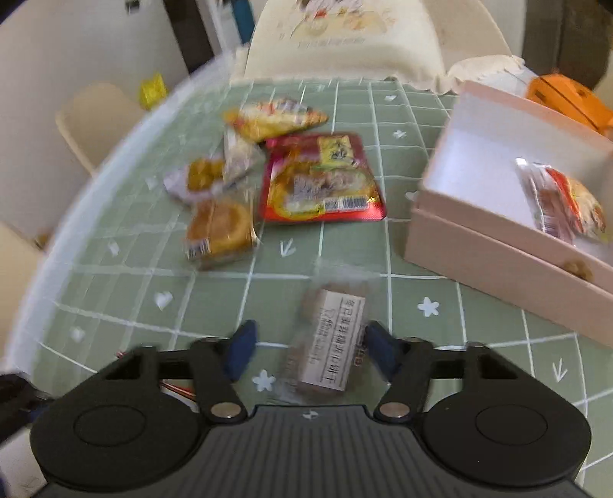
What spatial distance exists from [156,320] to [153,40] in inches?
106.03

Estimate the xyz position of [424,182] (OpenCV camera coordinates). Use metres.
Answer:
(0.060, -0.041, 0.138)

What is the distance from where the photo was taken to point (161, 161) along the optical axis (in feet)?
1.051

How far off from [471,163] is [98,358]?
1.221ft

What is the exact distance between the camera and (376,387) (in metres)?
0.142

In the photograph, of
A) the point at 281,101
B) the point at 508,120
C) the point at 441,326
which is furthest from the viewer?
the point at 281,101

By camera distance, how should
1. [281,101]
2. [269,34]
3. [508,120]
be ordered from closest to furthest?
1. [508,120]
2. [281,101]
3. [269,34]

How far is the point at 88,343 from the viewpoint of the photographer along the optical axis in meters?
0.185

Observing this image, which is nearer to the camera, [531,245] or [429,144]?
[531,245]

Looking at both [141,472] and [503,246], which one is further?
[503,246]

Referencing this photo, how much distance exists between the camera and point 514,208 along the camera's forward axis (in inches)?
7.68

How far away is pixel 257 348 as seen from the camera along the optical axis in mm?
167

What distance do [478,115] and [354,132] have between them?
13.7cm

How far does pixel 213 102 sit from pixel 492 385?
0.501m

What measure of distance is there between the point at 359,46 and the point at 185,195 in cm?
33.7

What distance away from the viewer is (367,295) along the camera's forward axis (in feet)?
0.576

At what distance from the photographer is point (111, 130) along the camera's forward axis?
2.628 feet

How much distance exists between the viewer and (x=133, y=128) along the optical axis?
88.2cm

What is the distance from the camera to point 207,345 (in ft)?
0.299

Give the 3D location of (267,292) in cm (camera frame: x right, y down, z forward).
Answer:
(-2.9, 2.1, 18.8)

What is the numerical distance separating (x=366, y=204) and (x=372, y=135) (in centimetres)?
11.0

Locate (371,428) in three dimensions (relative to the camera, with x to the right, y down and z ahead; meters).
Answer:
(0.012, 0.034, 0.050)

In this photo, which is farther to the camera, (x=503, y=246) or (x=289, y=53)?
(x=289, y=53)
